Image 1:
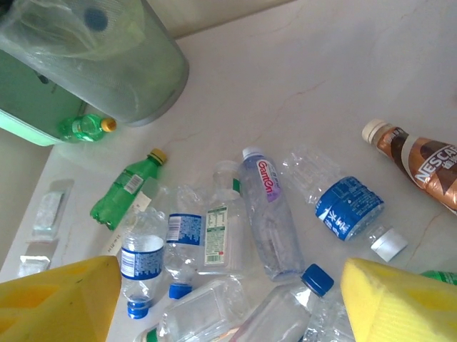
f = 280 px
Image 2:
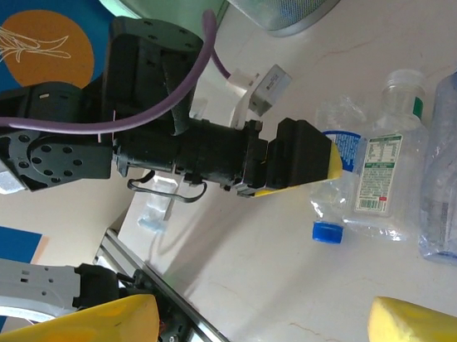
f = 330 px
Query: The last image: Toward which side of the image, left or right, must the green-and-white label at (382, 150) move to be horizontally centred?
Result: left
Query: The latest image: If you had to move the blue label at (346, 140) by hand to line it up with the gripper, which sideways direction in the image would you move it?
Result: left
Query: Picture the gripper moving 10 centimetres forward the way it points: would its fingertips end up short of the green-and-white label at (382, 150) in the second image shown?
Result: Yep
